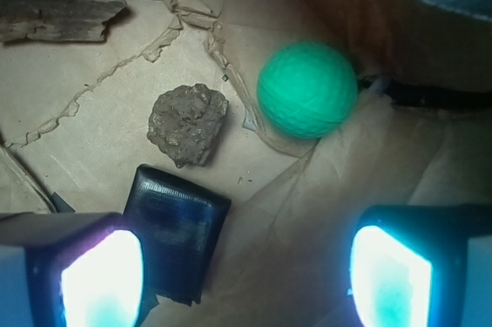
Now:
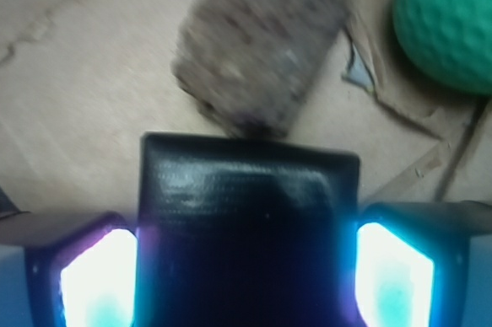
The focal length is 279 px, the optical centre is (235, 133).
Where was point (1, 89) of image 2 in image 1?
[54, 144]
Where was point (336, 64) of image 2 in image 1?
[238, 119]
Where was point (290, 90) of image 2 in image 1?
[201, 148]
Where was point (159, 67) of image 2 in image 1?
[141, 127]
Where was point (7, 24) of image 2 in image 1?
[51, 106]
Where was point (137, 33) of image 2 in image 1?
[127, 108]
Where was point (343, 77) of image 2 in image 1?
[243, 125]
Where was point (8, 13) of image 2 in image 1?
[50, 99]
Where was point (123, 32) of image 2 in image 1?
[119, 108]
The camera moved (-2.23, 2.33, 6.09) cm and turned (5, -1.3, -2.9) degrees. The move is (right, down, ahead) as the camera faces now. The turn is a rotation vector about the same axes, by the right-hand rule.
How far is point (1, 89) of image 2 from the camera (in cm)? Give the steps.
In image 1: (54, 144)
Lens distortion: too large to triangulate
Depth ≈ 6.7 cm
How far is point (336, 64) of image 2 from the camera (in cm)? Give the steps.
In image 1: (238, 119)
Lens distortion: small
With the camera's turn undone = (238, 119) rotated by (-5, 1.3, 2.9) degrees = (244, 144)
Shift in x = 244 − 336 = -92 px
Pixels from centre = 244 − 235 = 9 px
Depth = (focal length × move right − pixels from centre × move ahead) ÷ shift = (279 × (-2.23) − 9 × 6.09) ÷ (-92) = (-622.17 − 54.81) ÷ (-92) = -676.98 ÷ (-92) = 7.4 cm
